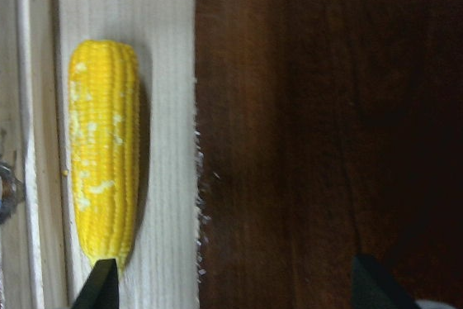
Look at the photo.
[request] My fingers vs the corn near (103, 81): how far apart, left to right? I need it in metres. Number only. Use signs: + is left.
[reply] 0.08
[request] Distance from the jaw tips to the corn near (103, 81) along the approach axis? I need it in metres. Number only.
[reply] 0.11
[request] Is the corn near (103, 81) higher or lower than the gripper's aim point in the wrist camera, and by what distance? I need it in metres. Number only. Positive means down.
[reply] -0.08
